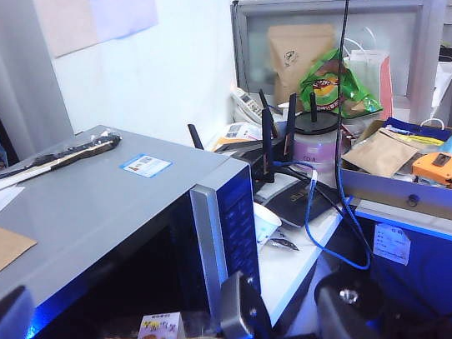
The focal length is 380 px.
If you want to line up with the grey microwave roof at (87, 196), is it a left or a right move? left
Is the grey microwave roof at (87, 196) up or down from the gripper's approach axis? down
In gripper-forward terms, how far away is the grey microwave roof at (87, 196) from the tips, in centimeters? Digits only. 31.1
